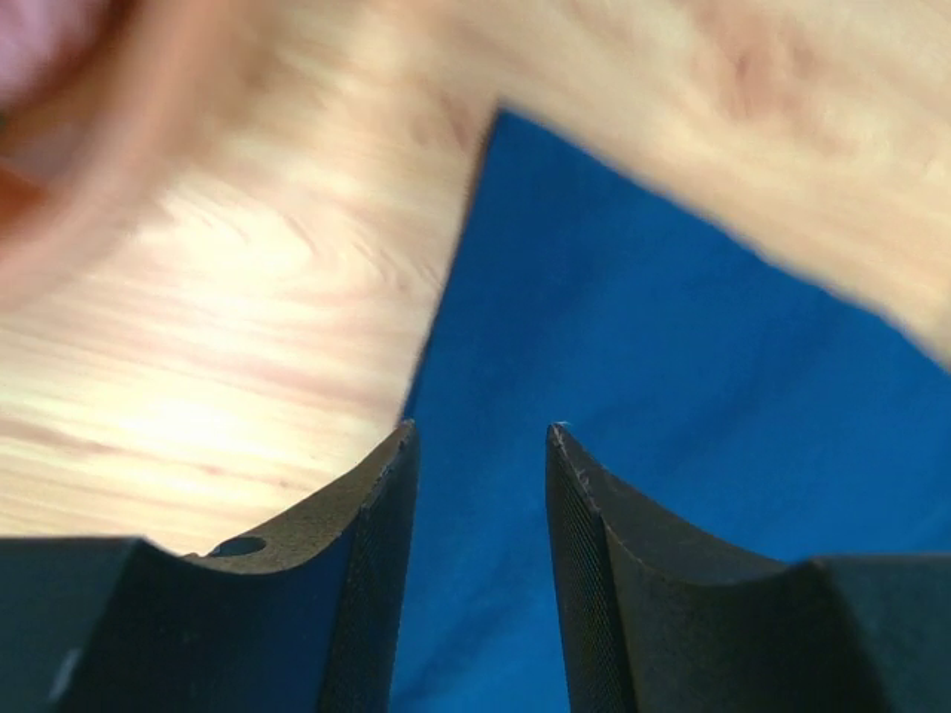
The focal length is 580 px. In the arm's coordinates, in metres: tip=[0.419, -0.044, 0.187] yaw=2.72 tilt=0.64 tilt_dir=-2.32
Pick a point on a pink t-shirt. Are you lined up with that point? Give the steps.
Pink t-shirt: pixel (45, 33)
Going straight down, the gripper lands at: (410, 318)
Gap right in the image: about -0.144 m
Gap up in the image: about 0.125 m
Image right, in the arm's axes = (cos(yaw), sin(yaw)) = (cos(2.72), sin(2.72)) = (-0.912, 0.409)
Image up, in the arm's axes = (-sin(yaw), cos(yaw)) = (-0.409, -0.912)
Move = gap right * image right + gap up * image up = -0.144 * (-0.912, 0.409) + 0.125 * (-0.409, -0.912) = (0.080, -0.173) m
Target = tip + move = (0.419, -0.044) + (0.080, -0.173) = (0.499, -0.217) m
Distance to move = sqrt(0.080^2 + (-0.173)^2) = 0.191 m
Lined up (within 0.02 m)? 0.191 >= 0.02, so no
